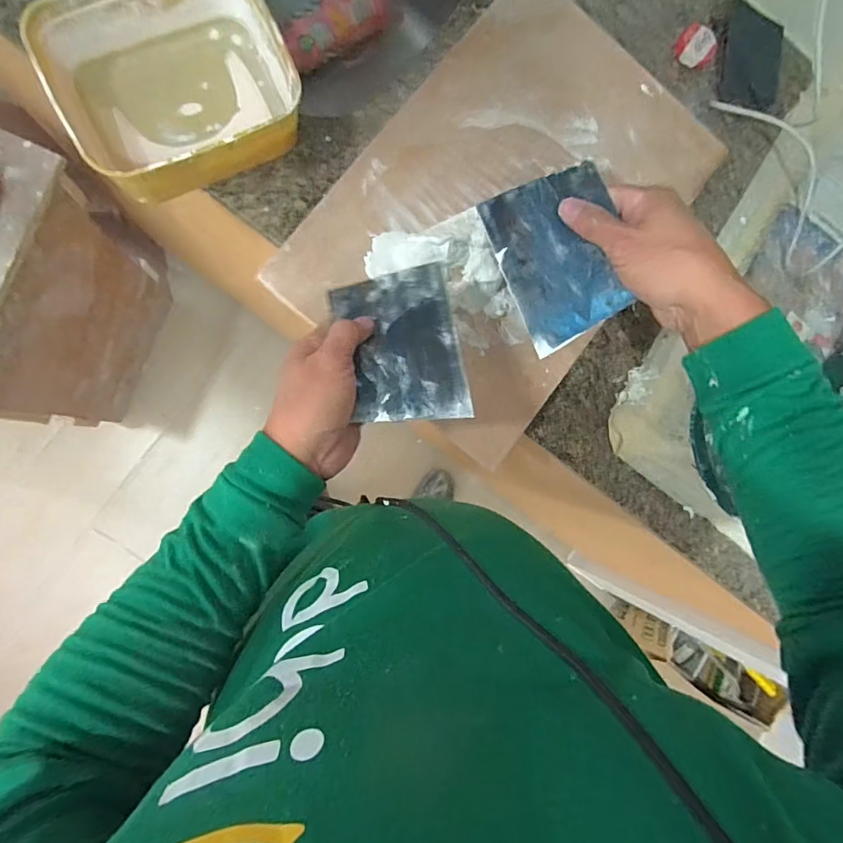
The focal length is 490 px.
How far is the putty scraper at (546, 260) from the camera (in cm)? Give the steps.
Edge pixels: (532, 180), (593, 326)
Real size ~ 13.2 cm
Apparent size = sqrt((593 - 532)**2 + (326 - 180)**2) = 158 px
Distance from the camera = focal length * real size / apparent size = 490 * 13.2 / 158 = 40.9 cm
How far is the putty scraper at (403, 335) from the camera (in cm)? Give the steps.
Edge pixels: (386, 274), (417, 420)
Real size ~ 12.0 cm
Apparent size = sqrt((417 - 386)**2 + (420 - 274)**2) = 149 px
Distance from the camera = focal length * real size / apparent size = 490 * 12.0 / 149 = 39.5 cm
